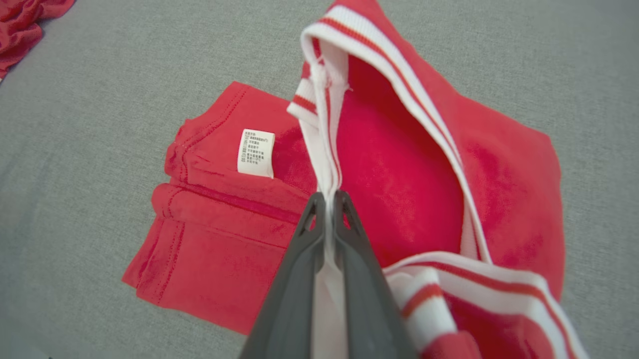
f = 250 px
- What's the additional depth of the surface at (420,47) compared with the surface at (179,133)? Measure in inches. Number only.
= 1.6
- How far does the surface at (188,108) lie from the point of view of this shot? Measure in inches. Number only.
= 8.8
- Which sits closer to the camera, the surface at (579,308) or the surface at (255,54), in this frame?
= surface at (579,308)
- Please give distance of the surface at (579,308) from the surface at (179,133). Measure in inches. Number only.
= 11.8
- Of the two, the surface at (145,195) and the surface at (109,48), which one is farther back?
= surface at (109,48)
